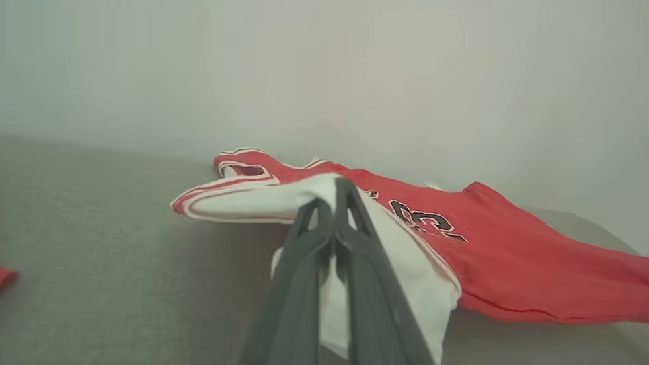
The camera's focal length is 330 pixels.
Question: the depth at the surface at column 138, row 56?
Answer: Roughly 17.1 in.

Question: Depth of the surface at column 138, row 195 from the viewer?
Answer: Roughly 10.9 in.

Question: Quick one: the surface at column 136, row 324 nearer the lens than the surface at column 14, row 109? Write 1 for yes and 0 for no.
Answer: 1

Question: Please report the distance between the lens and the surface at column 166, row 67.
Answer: Roughly 17.7 in.

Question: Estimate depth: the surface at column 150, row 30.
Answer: Roughly 16.6 in.

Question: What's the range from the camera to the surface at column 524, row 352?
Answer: Roughly 10.1 in.

